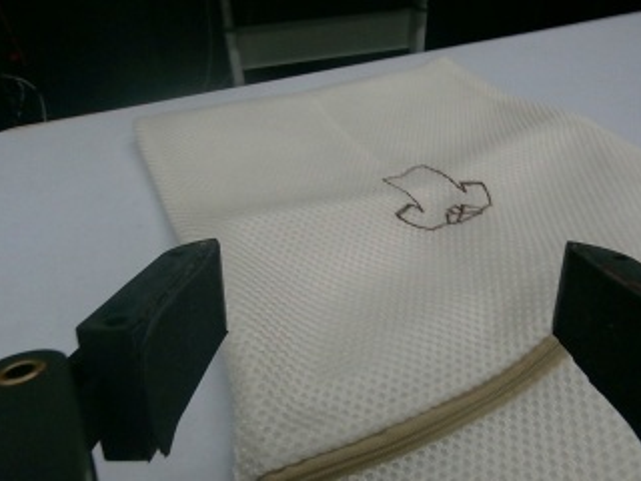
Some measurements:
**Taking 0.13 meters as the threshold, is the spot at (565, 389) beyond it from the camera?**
Yes.

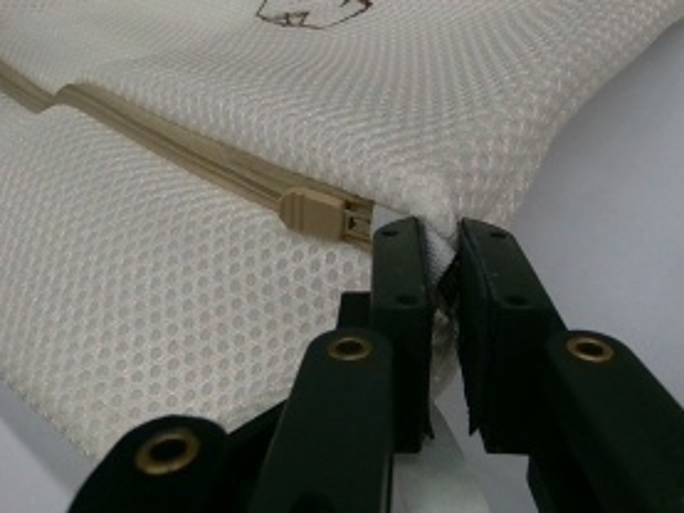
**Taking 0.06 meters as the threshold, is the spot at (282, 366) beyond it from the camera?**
Yes.

